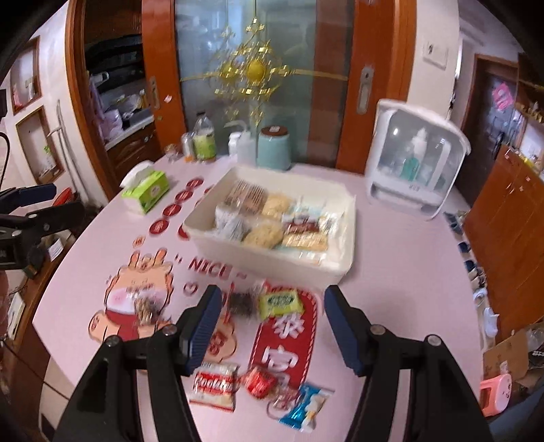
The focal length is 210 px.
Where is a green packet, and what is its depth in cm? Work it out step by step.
Position in the image: (280, 303)
Edges: (278, 291), (282, 315)
Size in the image = √((282 − 278)² + (315 − 291)²) = 24 px
Real size ≈ 4.1 cm
Depth = focal length × real size ÷ size in the image = 210 × 4.1 ÷ 24 = 35.9 cm
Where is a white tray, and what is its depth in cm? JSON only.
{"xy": [263, 263], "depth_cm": 36.1}
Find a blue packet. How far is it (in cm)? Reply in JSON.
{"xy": [314, 399], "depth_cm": 22.2}
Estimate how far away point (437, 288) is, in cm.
36.2
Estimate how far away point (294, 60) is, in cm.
47.4
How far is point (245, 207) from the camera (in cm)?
46.6
